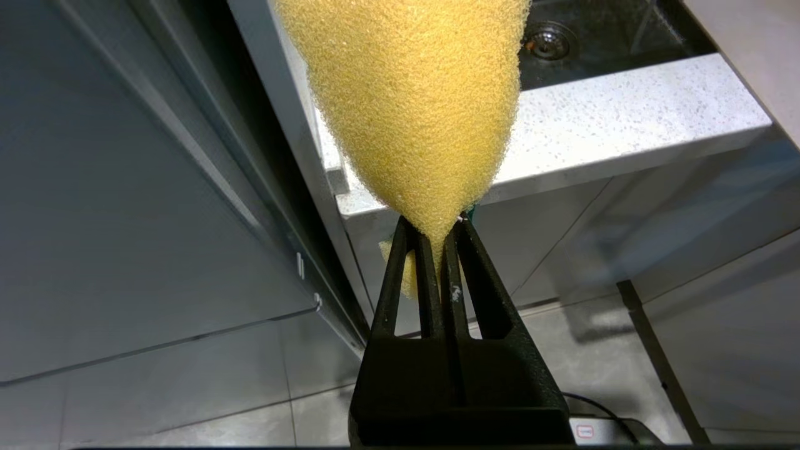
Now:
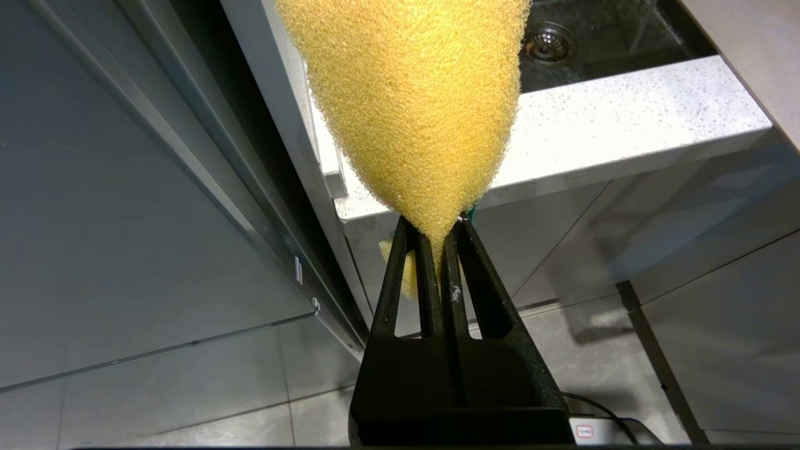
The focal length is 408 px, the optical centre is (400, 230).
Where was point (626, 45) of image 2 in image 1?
[627, 44]
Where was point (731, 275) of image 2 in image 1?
[731, 274]
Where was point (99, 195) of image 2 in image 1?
[105, 188]
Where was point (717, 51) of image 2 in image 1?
[717, 49]
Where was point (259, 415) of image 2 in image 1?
[261, 413]
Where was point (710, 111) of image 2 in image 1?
[710, 109]
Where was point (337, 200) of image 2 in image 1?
[339, 196]
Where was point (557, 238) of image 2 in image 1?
[557, 236]
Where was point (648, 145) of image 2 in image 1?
[648, 142]
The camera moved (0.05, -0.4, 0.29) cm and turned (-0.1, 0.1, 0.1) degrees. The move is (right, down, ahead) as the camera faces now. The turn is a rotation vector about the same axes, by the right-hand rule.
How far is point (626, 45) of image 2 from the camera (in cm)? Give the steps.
Match in image 1: (627, 44)
Lens distortion: small
Corrected for the turn = (627, 44) rotated by (0.1, -0.1, -0.1) degrees = (626, 43)
Parallax in y = 43 - 45 = -2 px, too small to triangulate
Depth by eye ≈ 74.6 cm
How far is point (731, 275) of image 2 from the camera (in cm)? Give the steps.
Match in image 1: (731, 274)
Lens distortion: small
Corrected for the turn = (731, 274) rotated by (0.1, -0.1, -0.1) degrees = (730, 273)
Parallax in y = 273 - 275 = -2 px, too small to triangulate
Depth by eye ≈ 77.8 cm
